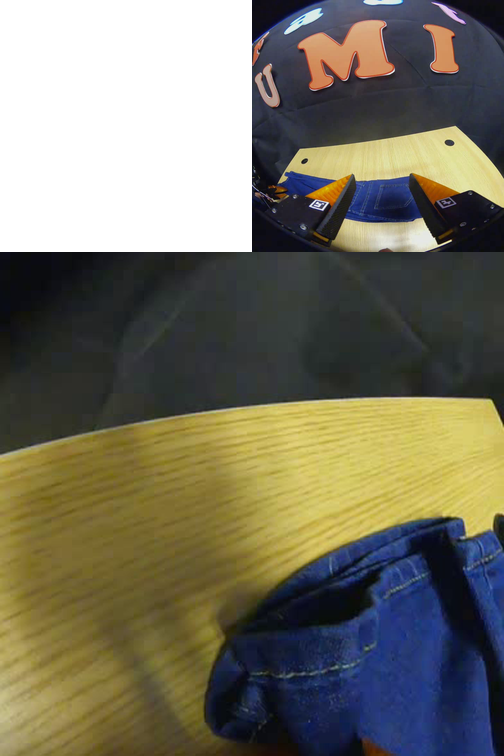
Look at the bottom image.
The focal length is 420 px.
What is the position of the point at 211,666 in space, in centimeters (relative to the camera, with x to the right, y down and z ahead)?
(-1.6, 6.2, 13.2)

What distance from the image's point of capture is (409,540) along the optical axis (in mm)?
206

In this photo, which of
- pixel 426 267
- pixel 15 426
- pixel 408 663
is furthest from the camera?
pixel 15 426

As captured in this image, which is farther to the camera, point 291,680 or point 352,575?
point 352,575

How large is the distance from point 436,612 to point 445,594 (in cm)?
1.5

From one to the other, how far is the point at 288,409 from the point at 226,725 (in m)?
0.163

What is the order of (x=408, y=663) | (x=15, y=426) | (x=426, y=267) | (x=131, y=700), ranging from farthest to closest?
(x=15, y=426), (x=426, y=267), (x=408, y=663), (x=131, y=700)

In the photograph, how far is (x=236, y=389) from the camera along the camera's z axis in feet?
1.582

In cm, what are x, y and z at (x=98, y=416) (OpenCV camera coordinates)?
(-23.4, -15.6, 58.3)

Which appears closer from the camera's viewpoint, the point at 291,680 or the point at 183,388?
the point at 291,680

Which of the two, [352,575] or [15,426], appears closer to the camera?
[352,575]

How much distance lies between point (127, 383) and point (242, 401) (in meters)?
0.164

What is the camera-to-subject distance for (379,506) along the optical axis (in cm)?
22.1

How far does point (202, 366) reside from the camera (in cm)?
46.9

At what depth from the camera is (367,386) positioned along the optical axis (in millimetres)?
440

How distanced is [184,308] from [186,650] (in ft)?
1.377

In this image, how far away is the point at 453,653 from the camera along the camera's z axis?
0.619ft

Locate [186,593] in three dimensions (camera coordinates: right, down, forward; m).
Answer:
(-0.024, 0.034, 0.138)

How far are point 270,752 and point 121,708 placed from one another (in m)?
0.056

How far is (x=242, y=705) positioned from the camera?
124 millimetres

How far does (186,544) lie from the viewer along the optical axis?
0.145 meters

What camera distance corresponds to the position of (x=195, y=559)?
0.145 metres

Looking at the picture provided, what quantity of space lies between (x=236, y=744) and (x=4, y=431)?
0.644 meters
